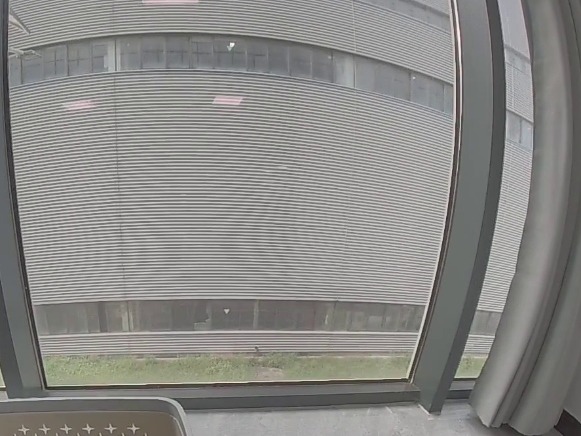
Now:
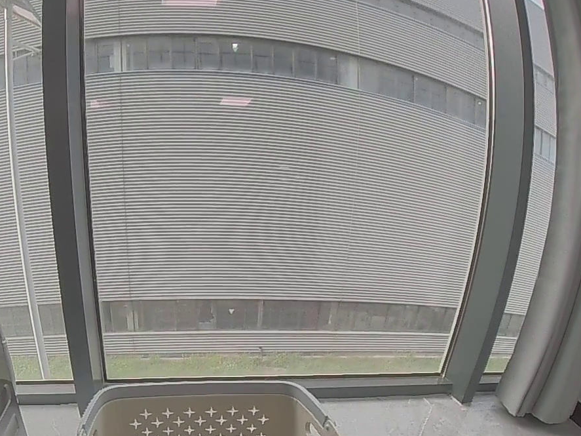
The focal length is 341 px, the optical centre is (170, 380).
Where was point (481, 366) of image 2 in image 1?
[450, 371]
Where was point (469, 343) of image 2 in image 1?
[437, 347]
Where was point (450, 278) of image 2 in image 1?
[415, 276]
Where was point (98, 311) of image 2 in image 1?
[33, 319]
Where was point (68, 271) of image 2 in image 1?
out of view
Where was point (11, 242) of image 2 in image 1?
out of view
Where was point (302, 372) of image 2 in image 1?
[249, 379]
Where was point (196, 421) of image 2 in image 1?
out of view
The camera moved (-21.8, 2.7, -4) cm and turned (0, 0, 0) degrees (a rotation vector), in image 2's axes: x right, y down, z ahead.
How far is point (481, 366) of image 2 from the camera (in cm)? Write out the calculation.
Match in image 1: (450, 371)
Lens distortion: too large to triangulate
Depth: about 105.4 cm
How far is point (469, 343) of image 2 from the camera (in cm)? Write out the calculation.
Match in image 1: (437, 347)
Lens distortion: too large to triangulate
Depth: about 108.2 cm
